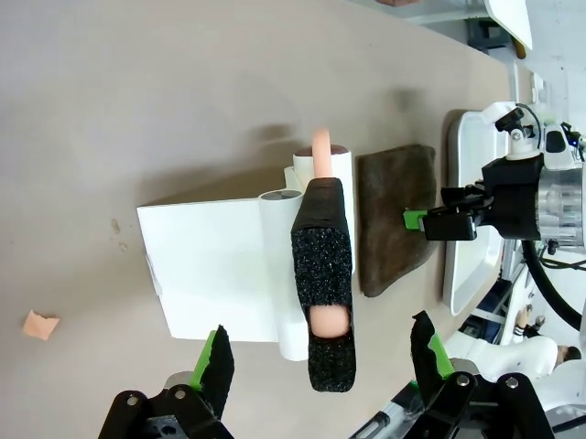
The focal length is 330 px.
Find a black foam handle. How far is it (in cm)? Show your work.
Pixel: (322, 274)
Opposite edges: (297, 289), (350, 283)
Size in the image = sqrt((350 - 297)^2 + (289 - 283)^2) = 53 px
Physical size ≈ 2.0 cm
Depth = focal length * physical size / size in the image = 330 * 2.0 / 53 = 12.5 cm
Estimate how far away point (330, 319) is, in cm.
12.6
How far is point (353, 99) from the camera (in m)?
0.315
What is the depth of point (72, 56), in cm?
15.4
